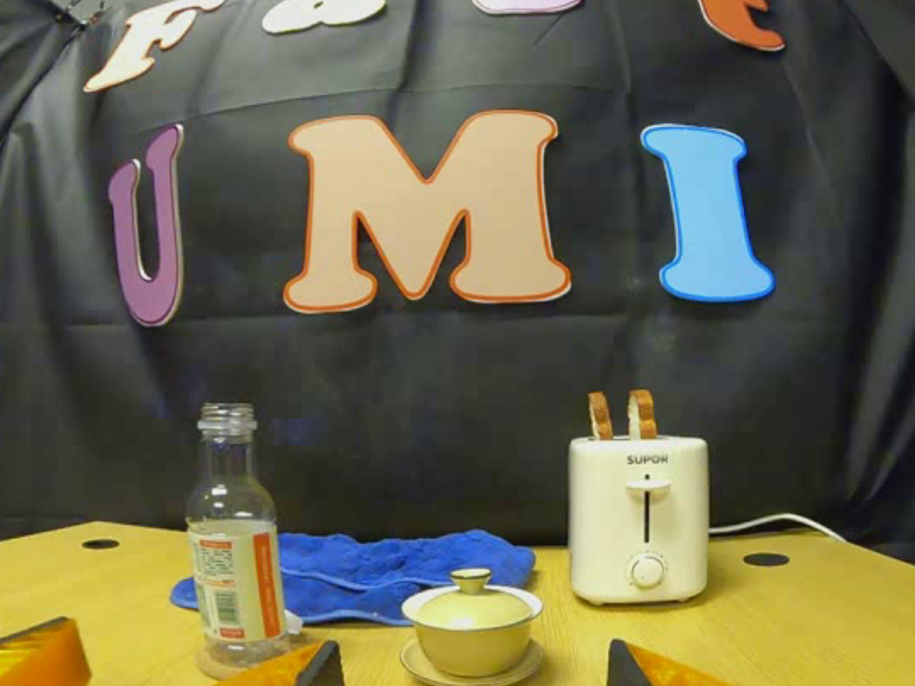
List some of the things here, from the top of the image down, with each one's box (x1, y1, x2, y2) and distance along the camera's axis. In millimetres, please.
- orange letter M: [283, 110, 571, 313], 653 mm
- blue letter I: [640, 124, 774, 303], 658 mm
- purple letter U: [107, 124, 183, 327], 650 mm
- white toaster: [568, 391, 708, 603], 454 mm
- clear glass bottle: [185, 403, 293, 676], 315 mm
- blue cloth: [169, 530, 534, 625], 494 mm

